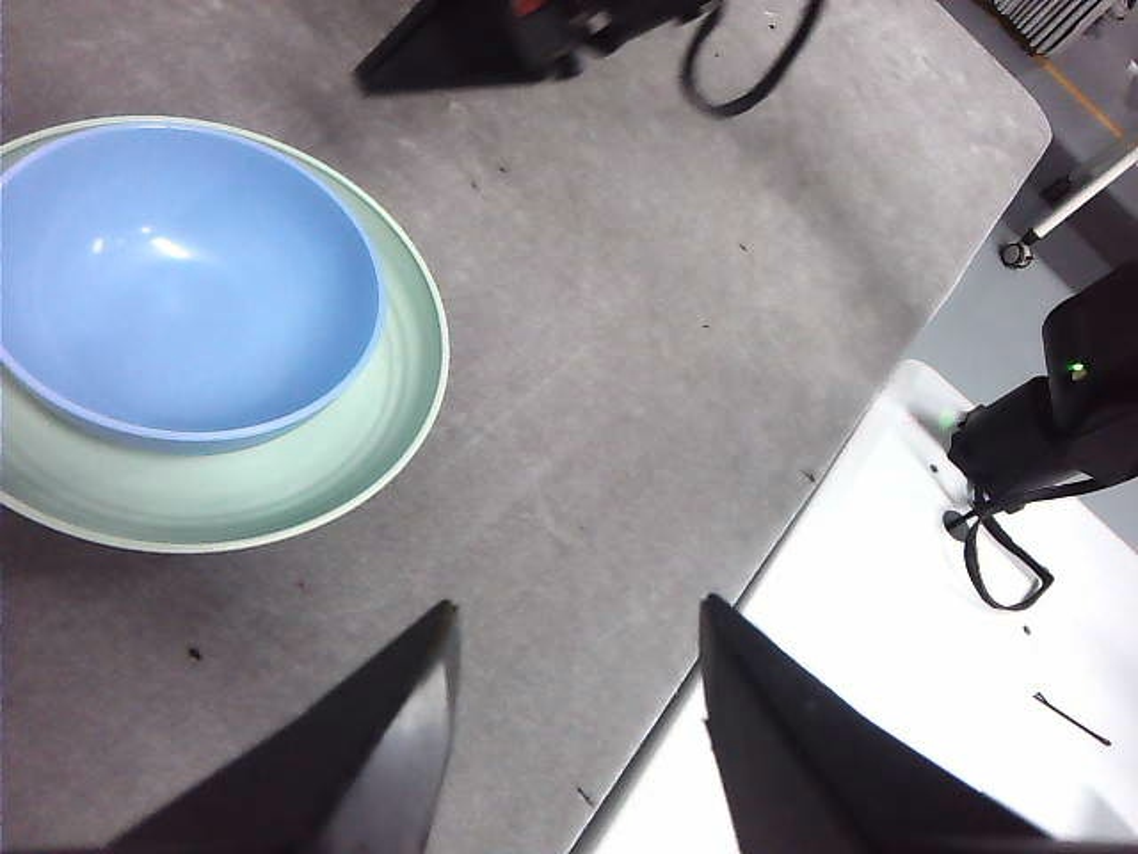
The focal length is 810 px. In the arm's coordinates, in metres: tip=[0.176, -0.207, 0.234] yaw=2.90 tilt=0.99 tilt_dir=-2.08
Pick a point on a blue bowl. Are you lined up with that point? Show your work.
Blue bowl: at (191, 303)
Where the gripper would land, going straight down: (369, 817)
Error right in the image ≈ -0.103 m
Error up in the image ≈ 0.190 m
Image right, in the arm's axes = (cos(yaw), sin(yaw)) = (cos(2.90), sin(2.90)) = (-0.971, 0.239)
Image up, in the arm's axes = (-sin(yaw), cos(yaw)) = (-0.239, -0.971)
Move = error right × image right + error up × image up = -0.103 × (-0.971, 0.239) + 0.190 × (-0.239, -0.971) = (0.055, -0.209) m
Goal = tip + move = (0.176, -0.207) + (0.055, -0.209) = (0.231, -0.416) m
Length of the move = √(0.055² + (-0.209)²) = 0.216 m
Lined up (within 0.02 m)? 0.216 ≥ 0.02, so no
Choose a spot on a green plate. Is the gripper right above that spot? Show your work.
Green plate: at (100, 490)
Where the gripper would land, going straight down: (369, 817)
Error right in the image ≈ -0.109 m
Error up in the image ≈ 0.093 m
Image right, in the arm's axes = (cos(yaw), sin(yaw)) = (cos(2.90), sin(2.90)) = (-0.971, 0.239)
Image up, in the arm's axes = (-sin(yaw), cos(yaw)) = (-0.239, -0.971)
Move = error right × image right + error up × image up = -0.109 × (-0.971, 0.239) + 0.093 × (-0.239, -0.971) = (0.084, -0.116) m
Goal = tip + move = (0.176, -0.207) + (0.084, -0.116) = (0.260, -0.323) m
Length of the move = √(0.084² + (-0.116)²) = 0.143 m
Lined up (within 0.02 m)? 0.143 ≥ 0.02, so no
